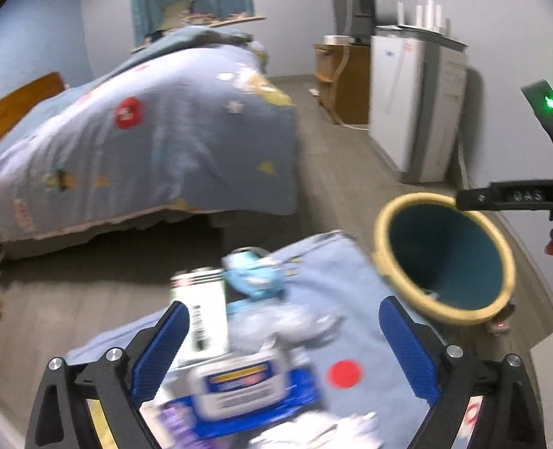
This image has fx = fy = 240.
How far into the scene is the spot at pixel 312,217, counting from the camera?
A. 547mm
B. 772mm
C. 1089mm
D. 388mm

B

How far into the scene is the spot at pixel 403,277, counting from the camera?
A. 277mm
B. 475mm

A

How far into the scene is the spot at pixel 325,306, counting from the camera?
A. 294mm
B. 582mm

A

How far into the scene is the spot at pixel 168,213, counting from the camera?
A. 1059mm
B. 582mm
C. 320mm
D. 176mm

B

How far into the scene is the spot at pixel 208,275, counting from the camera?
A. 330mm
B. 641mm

A

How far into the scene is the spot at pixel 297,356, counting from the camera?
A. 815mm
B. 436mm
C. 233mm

C

